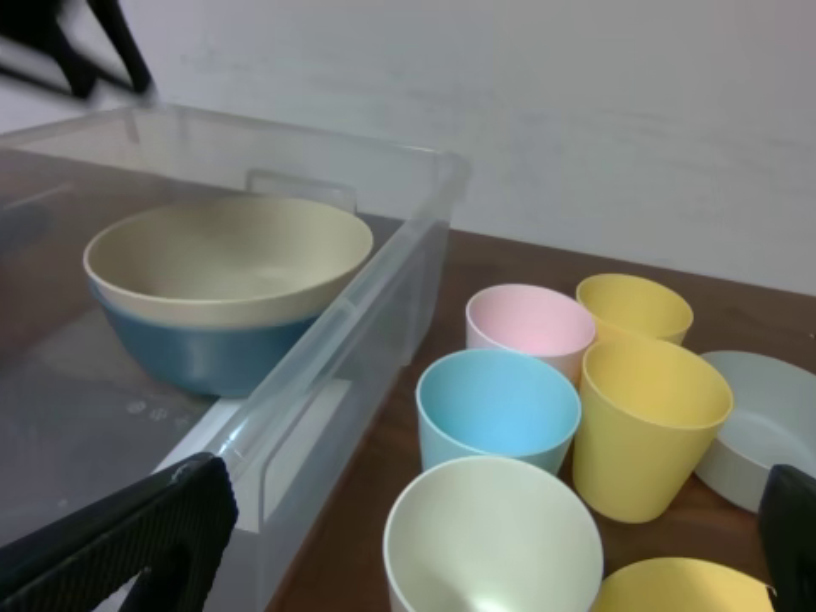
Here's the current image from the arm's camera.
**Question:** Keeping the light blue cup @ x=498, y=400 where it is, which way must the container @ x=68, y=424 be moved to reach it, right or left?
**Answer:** Right.

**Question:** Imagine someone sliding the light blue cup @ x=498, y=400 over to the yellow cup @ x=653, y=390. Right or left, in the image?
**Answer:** Right.

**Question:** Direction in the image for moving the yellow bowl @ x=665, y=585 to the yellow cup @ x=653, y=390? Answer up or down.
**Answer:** Up.

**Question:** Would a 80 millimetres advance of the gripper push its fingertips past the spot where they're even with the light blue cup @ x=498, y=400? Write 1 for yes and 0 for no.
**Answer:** 0

